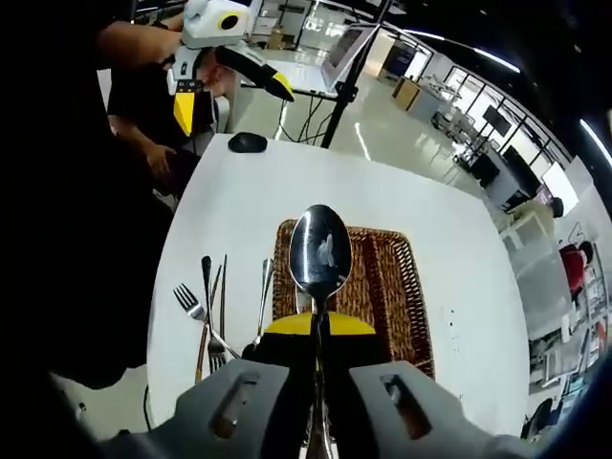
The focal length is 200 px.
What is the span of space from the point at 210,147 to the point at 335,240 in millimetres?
459

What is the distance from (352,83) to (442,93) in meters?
5.223

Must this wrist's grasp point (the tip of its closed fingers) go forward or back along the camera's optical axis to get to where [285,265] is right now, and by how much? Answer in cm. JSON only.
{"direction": "forward", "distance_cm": 19.8}

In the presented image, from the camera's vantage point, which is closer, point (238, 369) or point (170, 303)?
point (238, 369)

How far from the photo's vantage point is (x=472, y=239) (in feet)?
1.800

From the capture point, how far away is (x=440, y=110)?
3914 mm

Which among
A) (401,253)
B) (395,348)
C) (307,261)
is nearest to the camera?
(307,261)

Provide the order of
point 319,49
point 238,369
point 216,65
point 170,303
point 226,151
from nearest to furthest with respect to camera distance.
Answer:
1. point 238,369
2. point 216,65
3. point 170,303
4. point 226,151
5. point 319,49

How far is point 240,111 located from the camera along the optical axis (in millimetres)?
2000

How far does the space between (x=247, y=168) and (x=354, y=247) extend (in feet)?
0.957

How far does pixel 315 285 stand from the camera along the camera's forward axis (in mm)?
132

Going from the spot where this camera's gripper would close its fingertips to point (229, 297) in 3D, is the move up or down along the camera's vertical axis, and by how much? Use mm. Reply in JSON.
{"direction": "down", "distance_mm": 60}

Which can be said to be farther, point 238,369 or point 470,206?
point 470,206

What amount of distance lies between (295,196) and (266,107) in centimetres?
243.1

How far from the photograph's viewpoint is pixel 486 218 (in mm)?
692

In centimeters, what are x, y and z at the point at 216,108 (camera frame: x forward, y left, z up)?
(74.6, 46.7, 52.9)

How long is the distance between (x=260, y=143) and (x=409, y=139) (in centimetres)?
337.1

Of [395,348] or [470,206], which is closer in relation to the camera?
[395,348]

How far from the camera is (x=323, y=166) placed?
510mm

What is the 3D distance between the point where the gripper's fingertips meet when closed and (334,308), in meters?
0.160

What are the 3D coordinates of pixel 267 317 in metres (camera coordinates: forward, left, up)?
(0.273, 0.075, -0.145)

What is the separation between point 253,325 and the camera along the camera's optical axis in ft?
0.851

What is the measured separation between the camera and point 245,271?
30.3 cm

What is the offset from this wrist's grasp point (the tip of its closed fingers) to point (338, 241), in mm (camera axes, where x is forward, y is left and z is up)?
(18, -4, 41)

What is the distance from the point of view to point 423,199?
1.854 feet

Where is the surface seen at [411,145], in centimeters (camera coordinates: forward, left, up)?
(291.4, -157.3, 126.6)

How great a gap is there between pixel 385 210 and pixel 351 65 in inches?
19.76
